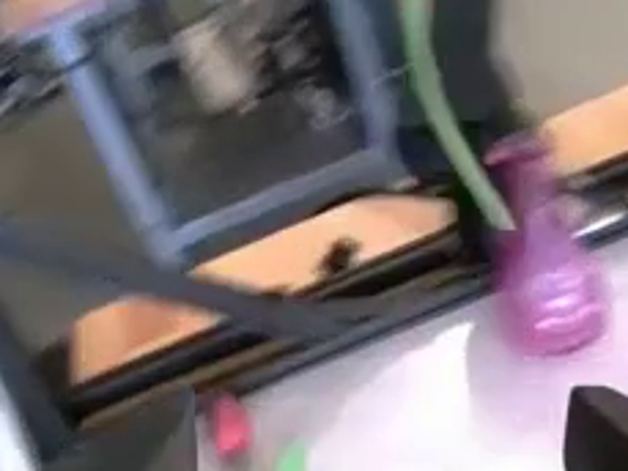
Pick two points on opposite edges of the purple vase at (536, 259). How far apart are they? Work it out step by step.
True span ≈ 14.2 cm
Endpoints: (498, 143), (567, 351)
Apparent span = √((567 - 498)² + (351 - 143)²) = 219 px
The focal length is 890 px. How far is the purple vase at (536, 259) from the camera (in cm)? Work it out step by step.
Distance = focal length · true span / apparent span = 890 · 14.2 / 219 = 57.7 cm
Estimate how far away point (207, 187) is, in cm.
224.2
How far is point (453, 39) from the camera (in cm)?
55.2
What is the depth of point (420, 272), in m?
0.685
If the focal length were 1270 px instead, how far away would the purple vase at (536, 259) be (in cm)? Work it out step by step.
Distance = focal length · true span / apparent span = 1270 · 14.2 / 219 = 82.3 cm
